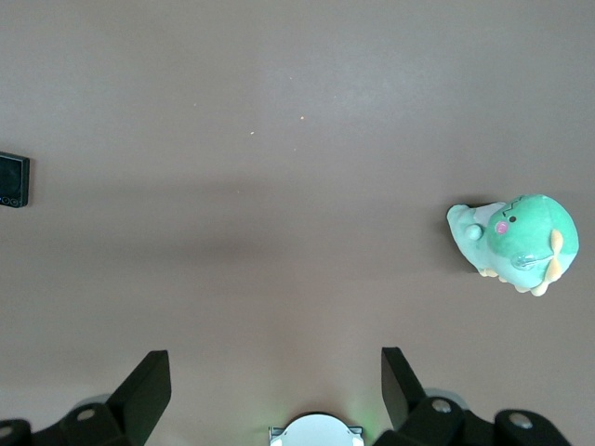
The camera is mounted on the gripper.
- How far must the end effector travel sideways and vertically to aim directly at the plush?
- Roughly 292 millimeters right and 6 millimeters up.
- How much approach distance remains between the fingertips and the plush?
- About 283 millimeters, forward only.
